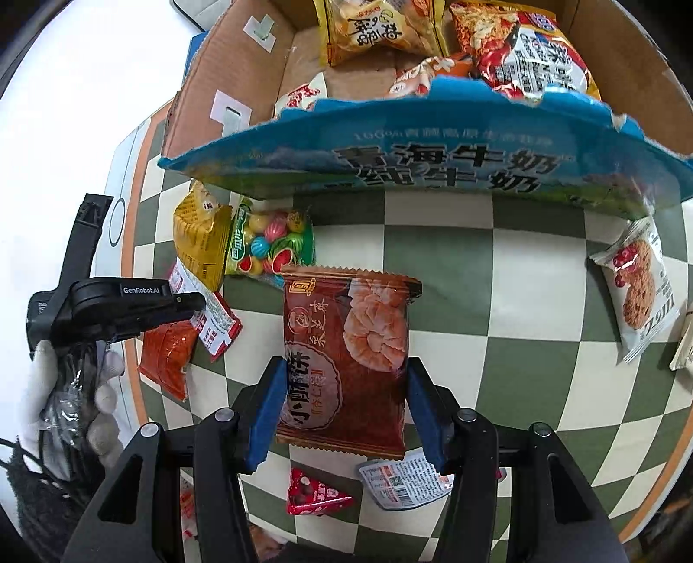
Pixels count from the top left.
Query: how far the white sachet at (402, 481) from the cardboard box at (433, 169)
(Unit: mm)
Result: Approximately 233 mm
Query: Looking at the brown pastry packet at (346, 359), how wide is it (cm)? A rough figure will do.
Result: Approximately 5 cm
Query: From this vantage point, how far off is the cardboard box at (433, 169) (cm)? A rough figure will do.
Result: Approximately 13 cm
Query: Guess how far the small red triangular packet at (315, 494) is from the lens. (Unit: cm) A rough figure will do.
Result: Approximately 20 cm
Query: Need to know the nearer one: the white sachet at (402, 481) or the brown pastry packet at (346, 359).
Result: The brown pastry packet
